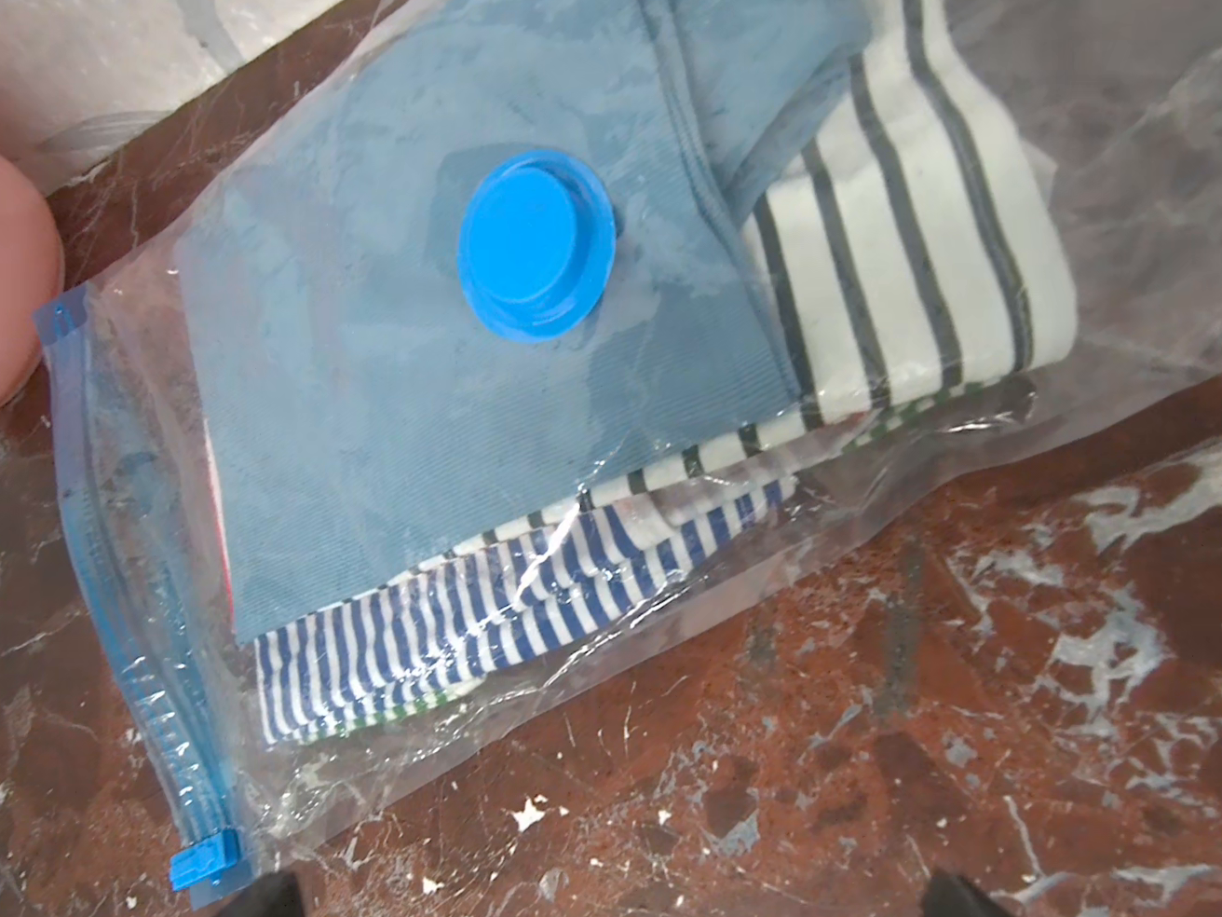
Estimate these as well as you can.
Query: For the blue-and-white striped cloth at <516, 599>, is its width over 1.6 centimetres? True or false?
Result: True
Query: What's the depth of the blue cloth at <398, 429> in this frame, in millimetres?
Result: 224 millimetres
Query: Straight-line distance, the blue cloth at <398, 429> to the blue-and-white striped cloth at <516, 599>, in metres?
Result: 0.071 metres
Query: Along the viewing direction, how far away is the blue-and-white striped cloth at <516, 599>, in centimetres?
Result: 22.1 centimetres
